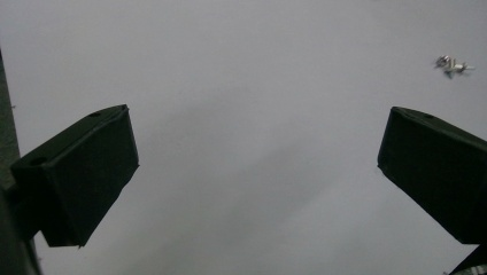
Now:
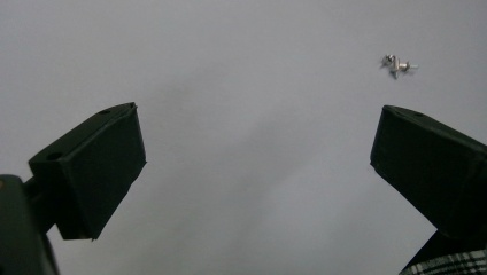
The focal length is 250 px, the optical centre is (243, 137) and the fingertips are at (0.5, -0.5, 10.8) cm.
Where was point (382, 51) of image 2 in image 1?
[436, 53]
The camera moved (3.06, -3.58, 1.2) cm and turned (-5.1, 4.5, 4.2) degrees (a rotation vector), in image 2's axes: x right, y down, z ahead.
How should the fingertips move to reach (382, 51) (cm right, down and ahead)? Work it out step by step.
Match in image 1: (436, 53)
Lens distortion: small
With the camera's turn undone = (436, 53) rotated by (5.1, -4.5, -4.2) degrees = (405, 20)
Disparity in y = 20 − 51 = -31 px
Pixels from centre = 20 − 137 = -117 px
Depth = (focal length × move down − pixels from centre × move ahead) / disparity = (250 × (-3.58) − (-117) × 1.2) / (-31) = (-895 − (-140.4)) / (-31) = -754.6 / (-31) = 24.3 cm
Right of the camera ≈ 13.6 cm
Down from the camera ≈ -8.5 cm
Offset = (right, down, depth) − fingertips = (13.6, -8.5, 24.3) − (0.5, -0.5, 10.8) = (13.1, -8.0, 13.5) cm
Between the fingers? no
